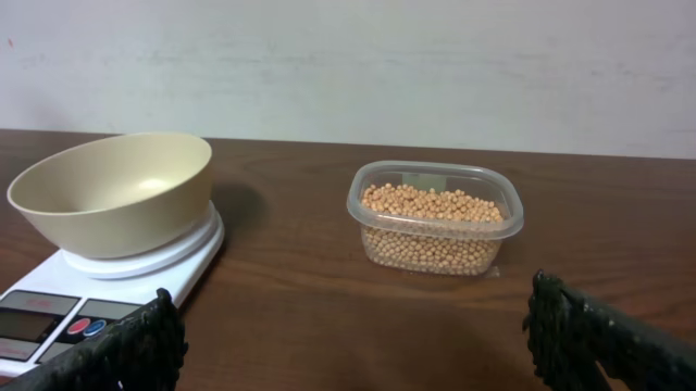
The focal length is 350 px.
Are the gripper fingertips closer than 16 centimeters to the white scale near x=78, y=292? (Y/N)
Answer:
N.
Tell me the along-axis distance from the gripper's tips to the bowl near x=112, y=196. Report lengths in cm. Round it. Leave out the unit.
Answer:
28
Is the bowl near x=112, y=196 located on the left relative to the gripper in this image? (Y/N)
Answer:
Y.
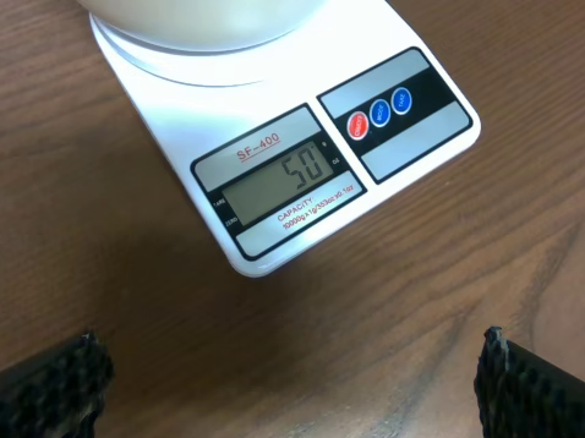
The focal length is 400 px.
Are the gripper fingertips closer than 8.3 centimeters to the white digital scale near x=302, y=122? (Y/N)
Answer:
N.
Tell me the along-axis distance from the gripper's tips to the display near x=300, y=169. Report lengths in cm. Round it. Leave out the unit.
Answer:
11
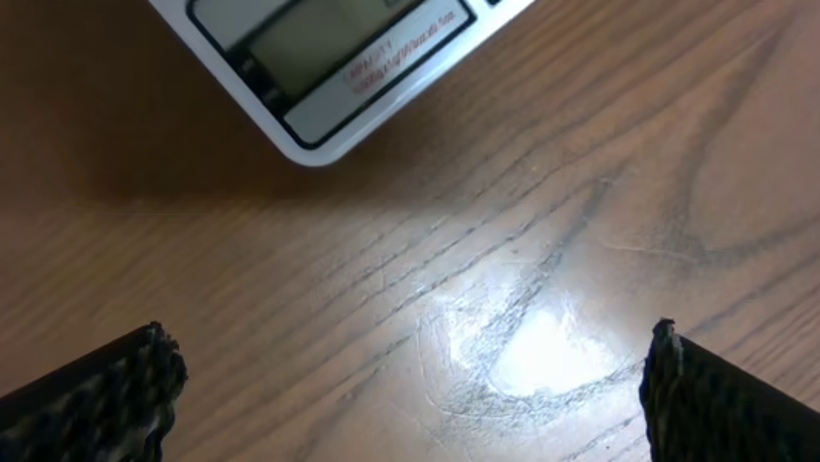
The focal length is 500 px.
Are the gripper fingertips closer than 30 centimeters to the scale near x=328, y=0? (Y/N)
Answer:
Y.
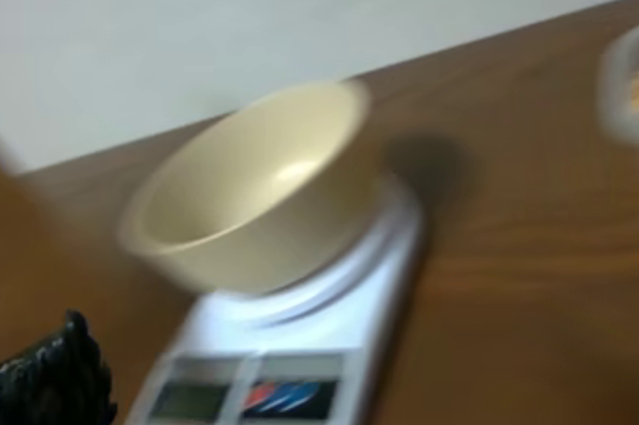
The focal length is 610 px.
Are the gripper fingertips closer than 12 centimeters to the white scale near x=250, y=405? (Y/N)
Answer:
N.
